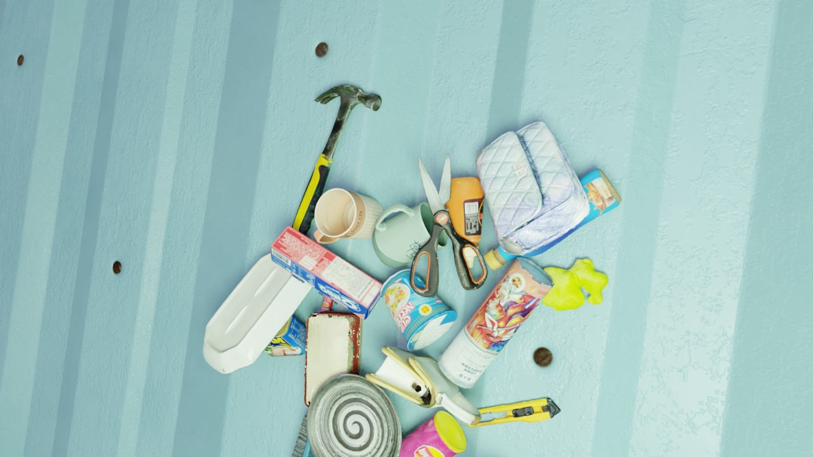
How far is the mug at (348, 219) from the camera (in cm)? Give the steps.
Edge pixels: (314, 212), (382, 212)
Actual span across the view: about 12.0 cm
Span in the image = 382 - 314 = 68 px
Focal length: about 580 px
Depth = focal length * actual span / span in the image = 580 * 12.0 / 68 = 102.4 cm
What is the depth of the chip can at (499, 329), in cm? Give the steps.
Edge pixels: (540, 266), (451, 381)
Actual span across the view: about 22.4 cm
Span in the image = sqrt((540 - 451)^2 + (381 - 266)^2) = 145 px
Depth = focal length * actual span / span in the image = 580 * 22.4 / 145 = 89.6 cm
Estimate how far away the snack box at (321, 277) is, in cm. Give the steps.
Edge pixels: (275, 240), (375, 303)
Actual span across the view: about 20.8 cm
Span in the image = sqrt((375 - 275)^2 + (303 - 240)^2) = 118 px
Depth = focal length * actual span / span in the image = 580 * 20.8 / 118 = 102.2 cm
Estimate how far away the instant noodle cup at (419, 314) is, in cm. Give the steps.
Edge pixels: (383, 283), (443, 335)
Actual span across the view: about 13.1 cm
Span in the image = sqrt((443 - 383)^2 + (335 - 283)^2) = 79 px
Depth = focal length * actual span / span in the image = 580 * 13.1 / 79 = 96.2 cm
